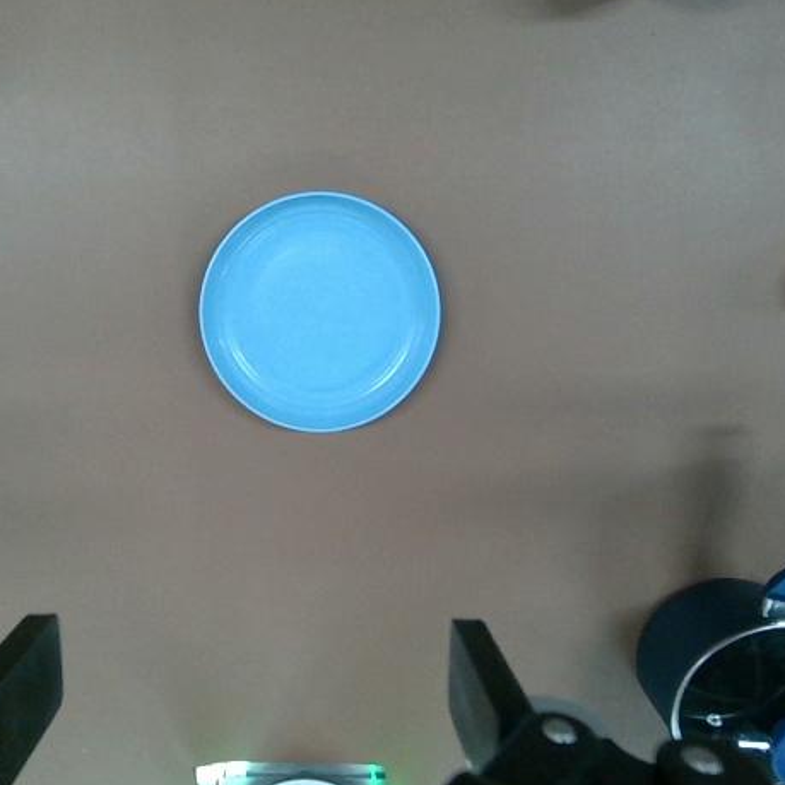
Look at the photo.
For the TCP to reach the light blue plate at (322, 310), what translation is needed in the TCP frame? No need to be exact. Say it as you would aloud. Three centimetres to the right / eight centimetres up / forty-one centimetres forward.
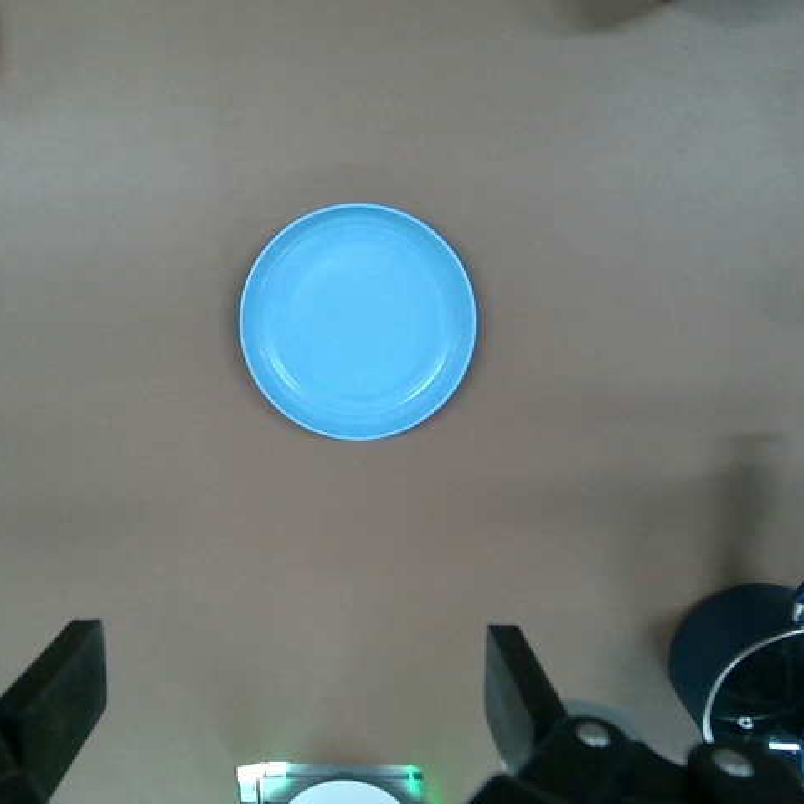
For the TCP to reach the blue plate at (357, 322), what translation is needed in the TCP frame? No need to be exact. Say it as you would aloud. Three centimetres to the right / eight centimetres up / forty-one centimetres forward.
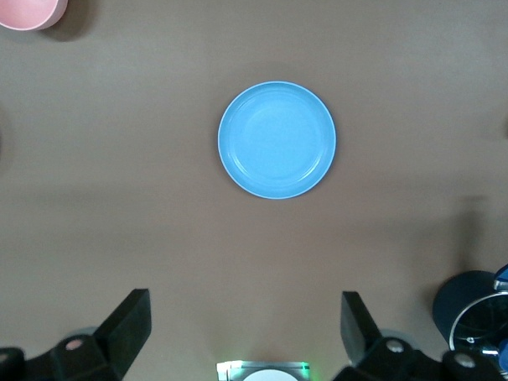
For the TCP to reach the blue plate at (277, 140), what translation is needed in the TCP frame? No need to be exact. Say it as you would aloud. Three centimetres to the right / eight centimetres up / forty-one centimetres forward.
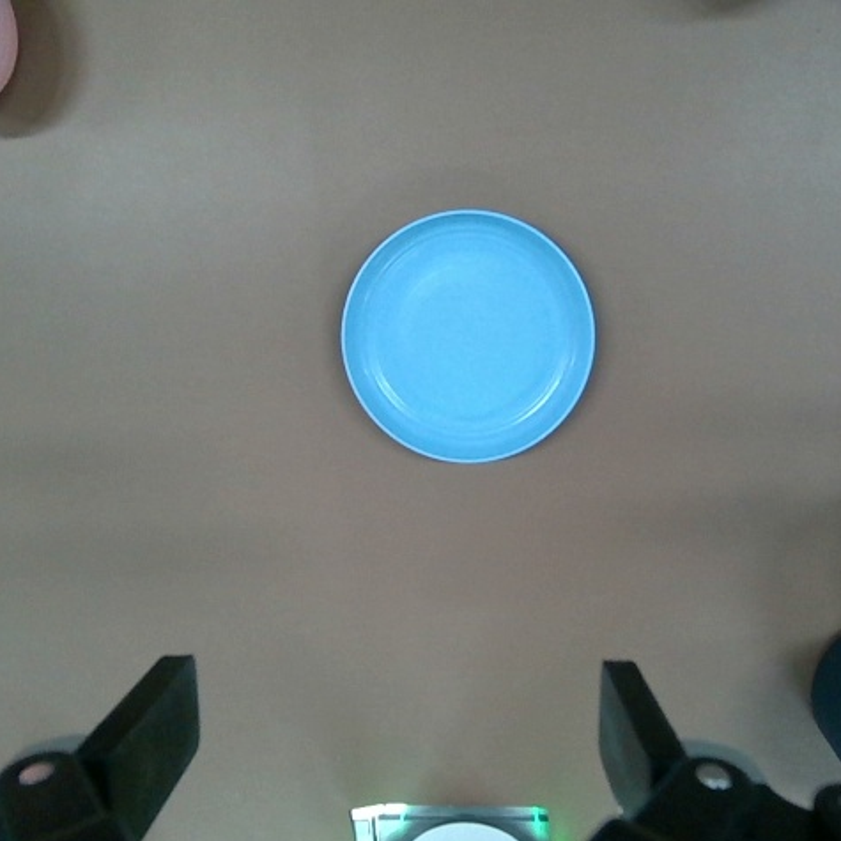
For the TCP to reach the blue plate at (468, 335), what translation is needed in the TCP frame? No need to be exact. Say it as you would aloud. Three centimetres to the right / nine centimetres up / forty-one centimetres forward.
